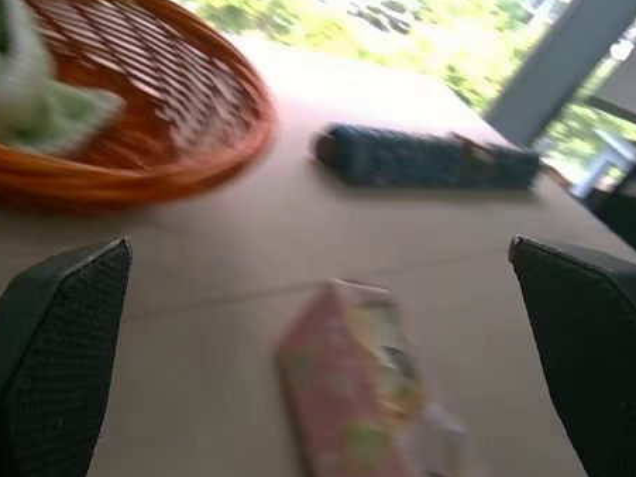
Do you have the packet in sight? yes
